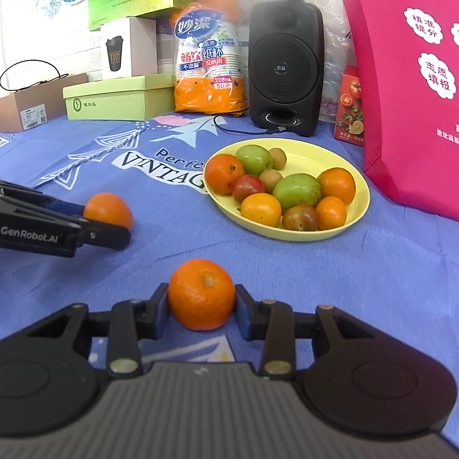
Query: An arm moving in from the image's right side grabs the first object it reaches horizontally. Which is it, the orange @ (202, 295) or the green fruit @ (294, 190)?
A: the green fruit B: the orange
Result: A
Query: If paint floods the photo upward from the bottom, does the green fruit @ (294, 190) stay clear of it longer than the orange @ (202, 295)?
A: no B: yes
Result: B
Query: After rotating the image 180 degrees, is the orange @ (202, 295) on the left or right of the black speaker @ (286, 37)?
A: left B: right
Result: B
